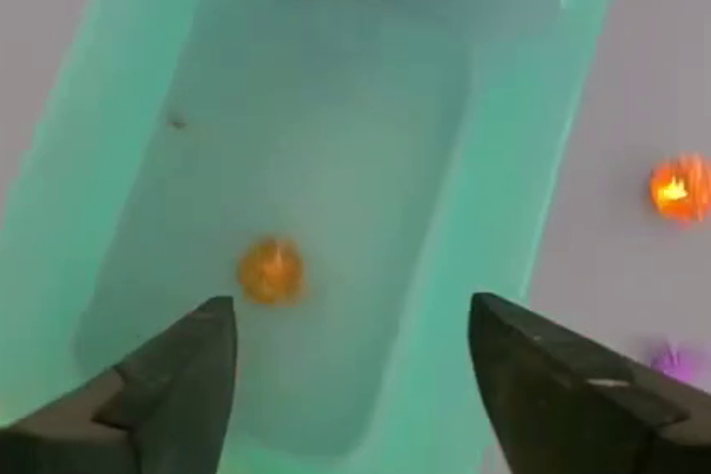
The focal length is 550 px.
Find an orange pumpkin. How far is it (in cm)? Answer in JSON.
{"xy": [683, 187], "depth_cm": 20.7}
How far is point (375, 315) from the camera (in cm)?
19.9
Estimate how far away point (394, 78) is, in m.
0.209
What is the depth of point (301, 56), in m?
0.207
